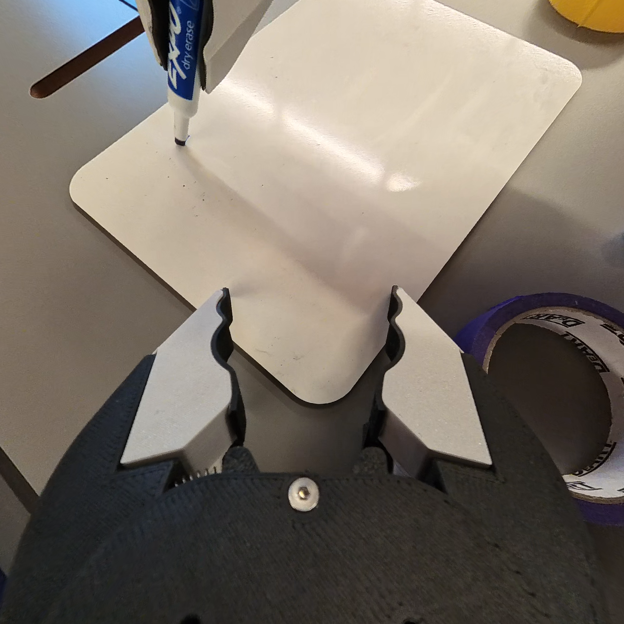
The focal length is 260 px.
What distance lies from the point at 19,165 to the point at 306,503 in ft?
0.921

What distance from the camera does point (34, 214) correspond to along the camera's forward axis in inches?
6.77

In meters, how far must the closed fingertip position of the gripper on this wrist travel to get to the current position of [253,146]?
0.115

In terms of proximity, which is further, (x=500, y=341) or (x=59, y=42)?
(x=59, y=42)

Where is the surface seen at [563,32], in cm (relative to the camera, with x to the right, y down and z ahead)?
(20.6, -22.9, 21.5)

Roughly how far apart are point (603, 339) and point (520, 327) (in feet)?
0.107

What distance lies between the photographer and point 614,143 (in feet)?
0.599

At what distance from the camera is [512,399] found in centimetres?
13.7

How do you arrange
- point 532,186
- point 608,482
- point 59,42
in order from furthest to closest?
point 59,42, point 532,186, point 608,482

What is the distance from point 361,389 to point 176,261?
0.435ft

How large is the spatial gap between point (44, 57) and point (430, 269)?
0.348 m

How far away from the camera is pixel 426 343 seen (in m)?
0.093

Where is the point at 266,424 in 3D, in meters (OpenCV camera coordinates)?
(-0.024, 0.058, 0.135)

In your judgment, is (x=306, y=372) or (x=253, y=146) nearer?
(x=306, y=372)

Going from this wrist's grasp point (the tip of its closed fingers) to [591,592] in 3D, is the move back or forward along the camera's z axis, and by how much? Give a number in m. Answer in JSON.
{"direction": "back", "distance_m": 0.111}

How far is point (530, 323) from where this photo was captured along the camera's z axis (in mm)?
148

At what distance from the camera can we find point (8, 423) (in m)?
0.137

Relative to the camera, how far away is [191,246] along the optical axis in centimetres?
16.3

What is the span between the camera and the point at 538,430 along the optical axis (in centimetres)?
13.3

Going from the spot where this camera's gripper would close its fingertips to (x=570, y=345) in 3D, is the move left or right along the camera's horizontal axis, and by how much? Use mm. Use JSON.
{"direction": "right", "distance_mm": 143}

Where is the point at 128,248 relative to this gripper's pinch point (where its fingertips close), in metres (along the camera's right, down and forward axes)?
(-0.113, -0.025, 0.010)

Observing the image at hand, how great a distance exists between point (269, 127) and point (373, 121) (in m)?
0.076

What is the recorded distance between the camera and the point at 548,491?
5.4 cm

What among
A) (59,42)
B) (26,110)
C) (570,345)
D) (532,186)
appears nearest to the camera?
(570,345)

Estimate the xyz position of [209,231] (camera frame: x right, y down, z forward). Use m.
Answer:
(-0.065, -0.051, 0.166)

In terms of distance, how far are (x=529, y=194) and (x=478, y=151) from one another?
4.5cm

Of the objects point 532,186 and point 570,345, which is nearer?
point 570,345
